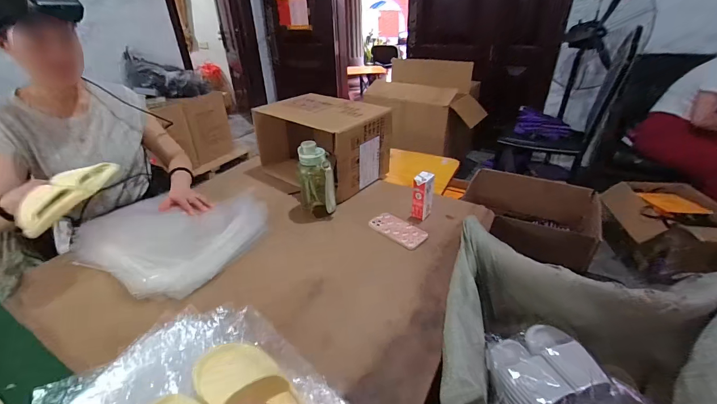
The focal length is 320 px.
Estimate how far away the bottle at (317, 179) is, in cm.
92.7
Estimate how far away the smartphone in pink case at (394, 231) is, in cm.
88.8
